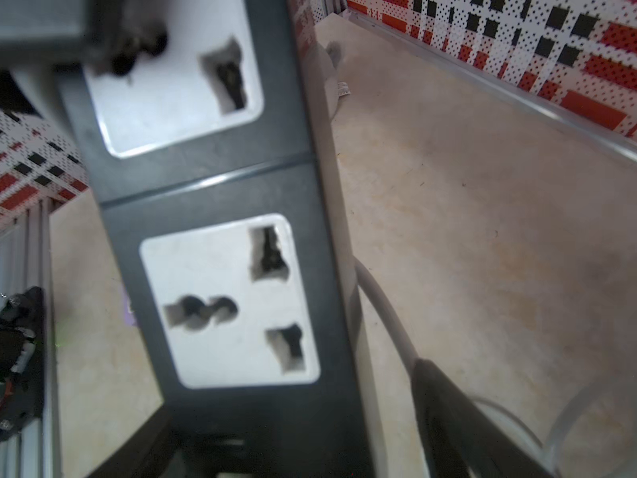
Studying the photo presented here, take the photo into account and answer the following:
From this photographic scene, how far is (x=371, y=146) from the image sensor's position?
1.308ft

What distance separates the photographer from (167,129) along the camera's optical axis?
52 mm

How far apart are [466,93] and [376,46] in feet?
0.649

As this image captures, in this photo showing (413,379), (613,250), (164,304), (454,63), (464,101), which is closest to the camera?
(164,304)

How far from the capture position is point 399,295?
301 mm

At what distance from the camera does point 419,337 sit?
279mm

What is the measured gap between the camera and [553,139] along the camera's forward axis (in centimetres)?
33.7

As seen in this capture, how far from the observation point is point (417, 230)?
1.073 ft

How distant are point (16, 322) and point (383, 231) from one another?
552mm

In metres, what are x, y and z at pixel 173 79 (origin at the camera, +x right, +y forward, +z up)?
(-0.027, 0.049, 0.028)

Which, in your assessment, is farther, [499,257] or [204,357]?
[499,257]

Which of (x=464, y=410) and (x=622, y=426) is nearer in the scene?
(x=464, y=410)

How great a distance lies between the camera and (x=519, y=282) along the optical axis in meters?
0.279

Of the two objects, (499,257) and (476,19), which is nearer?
(499,257)

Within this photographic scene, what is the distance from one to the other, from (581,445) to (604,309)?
112 millimetres

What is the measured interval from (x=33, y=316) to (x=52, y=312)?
0.021 m

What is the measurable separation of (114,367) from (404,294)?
1.242 feet

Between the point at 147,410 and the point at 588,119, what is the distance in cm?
65.0

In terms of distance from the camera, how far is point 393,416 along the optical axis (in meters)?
0.256

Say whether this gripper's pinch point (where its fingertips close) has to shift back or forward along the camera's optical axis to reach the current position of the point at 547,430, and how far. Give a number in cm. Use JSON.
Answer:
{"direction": "forward", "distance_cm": 13.3}

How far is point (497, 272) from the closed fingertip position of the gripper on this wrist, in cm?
27.1

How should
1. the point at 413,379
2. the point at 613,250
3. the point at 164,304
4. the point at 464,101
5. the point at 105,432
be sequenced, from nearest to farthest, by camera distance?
the point at 164,304 < the point at 413,379 < the point at 613,250 < the point at 105,432 < the point at 464,101

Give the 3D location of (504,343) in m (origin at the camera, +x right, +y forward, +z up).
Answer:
(0.176, 0.261, -0.093)

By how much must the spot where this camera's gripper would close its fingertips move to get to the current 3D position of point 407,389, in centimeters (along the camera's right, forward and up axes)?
(8.8, 16.7, -8.6)

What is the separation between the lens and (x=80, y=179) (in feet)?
1.853

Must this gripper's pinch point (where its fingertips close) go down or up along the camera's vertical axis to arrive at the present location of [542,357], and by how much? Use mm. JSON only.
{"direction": "down", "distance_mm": 51}

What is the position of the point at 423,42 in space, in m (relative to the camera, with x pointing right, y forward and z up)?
(0.191, 0.491, 0.334)
